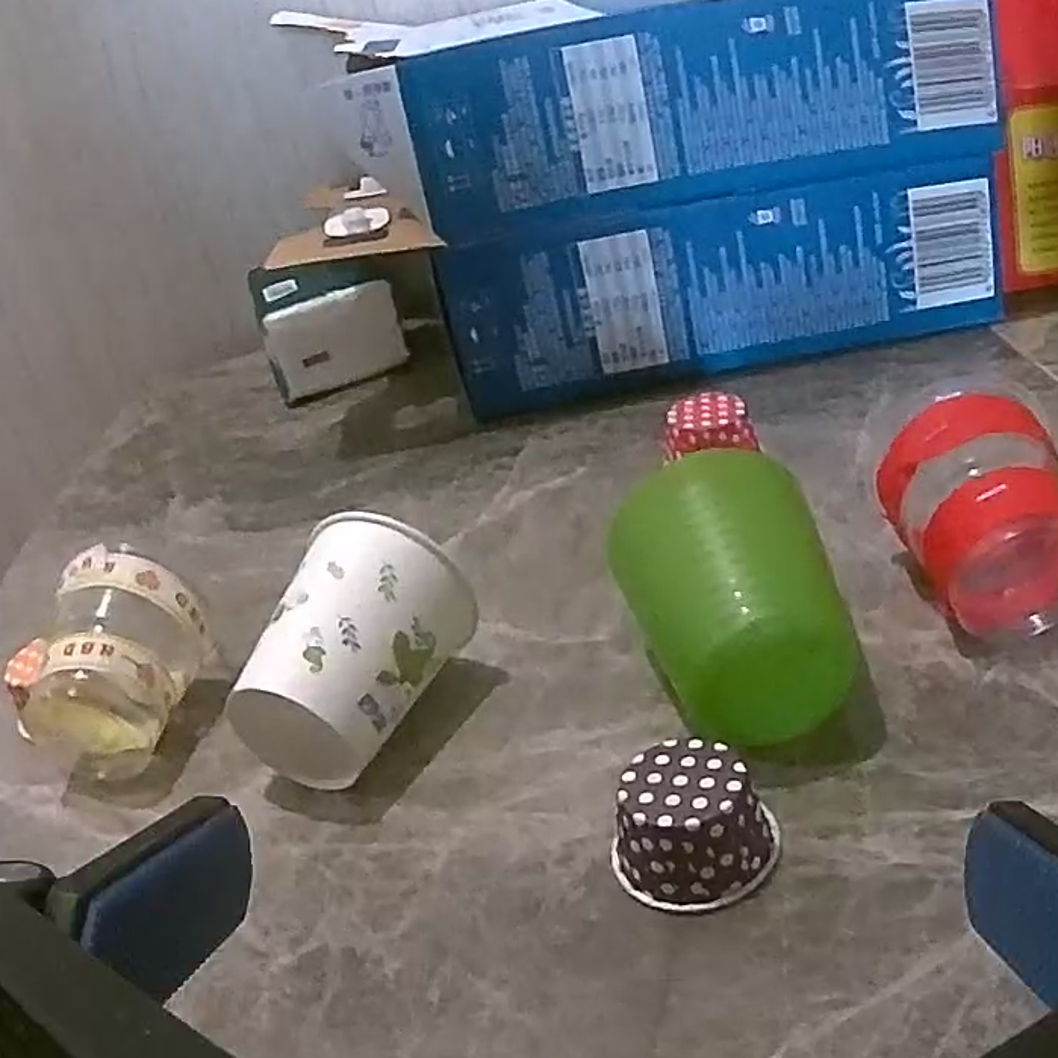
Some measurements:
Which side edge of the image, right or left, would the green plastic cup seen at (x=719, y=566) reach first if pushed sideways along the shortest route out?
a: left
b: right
b: right
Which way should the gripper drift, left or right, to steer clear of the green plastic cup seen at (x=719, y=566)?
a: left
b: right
a: left
